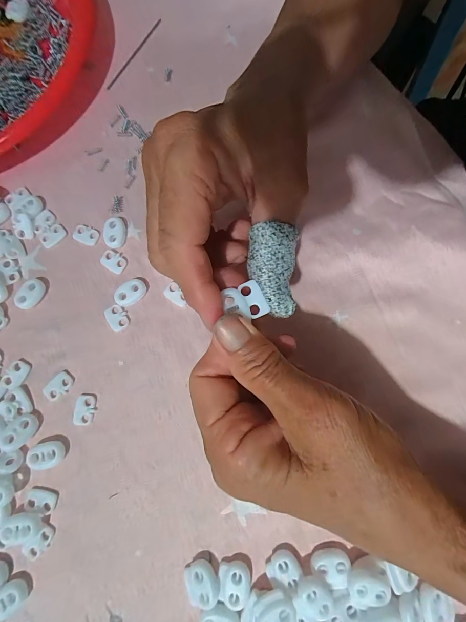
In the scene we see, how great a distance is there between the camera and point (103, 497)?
175mm

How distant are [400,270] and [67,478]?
25.4 centimetres

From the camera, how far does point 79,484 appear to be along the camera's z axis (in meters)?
0.177

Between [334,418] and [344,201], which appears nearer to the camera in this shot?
[334,418]

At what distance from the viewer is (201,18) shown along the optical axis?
0.810 feet

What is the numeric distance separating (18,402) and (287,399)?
17.5cm

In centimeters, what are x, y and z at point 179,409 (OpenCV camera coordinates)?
(-3.4, 6.3, 18.5)

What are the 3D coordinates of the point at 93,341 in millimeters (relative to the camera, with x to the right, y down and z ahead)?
(-95, 21, 196)

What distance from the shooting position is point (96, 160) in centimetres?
22.1

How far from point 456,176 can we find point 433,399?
17.8 centimetres

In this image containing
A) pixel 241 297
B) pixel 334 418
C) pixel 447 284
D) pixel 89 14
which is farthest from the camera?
pixel 89 14

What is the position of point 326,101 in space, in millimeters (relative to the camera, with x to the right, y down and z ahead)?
(71, -158, 216)

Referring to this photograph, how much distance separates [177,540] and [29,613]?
0.090 meters

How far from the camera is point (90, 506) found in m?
0.175

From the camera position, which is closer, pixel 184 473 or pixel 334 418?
pixel 334 418

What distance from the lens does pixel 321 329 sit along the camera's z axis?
193 mm

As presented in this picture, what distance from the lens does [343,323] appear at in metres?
0.194

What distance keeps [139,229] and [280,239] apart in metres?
0.121

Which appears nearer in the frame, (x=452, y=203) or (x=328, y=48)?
(x=328, y=48)

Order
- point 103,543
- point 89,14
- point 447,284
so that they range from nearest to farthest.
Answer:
point 103,543
point 447,284
point 89,14

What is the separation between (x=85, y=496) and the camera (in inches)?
6.91

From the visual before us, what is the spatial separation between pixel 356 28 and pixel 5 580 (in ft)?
1.318

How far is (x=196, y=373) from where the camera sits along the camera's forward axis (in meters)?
0.140
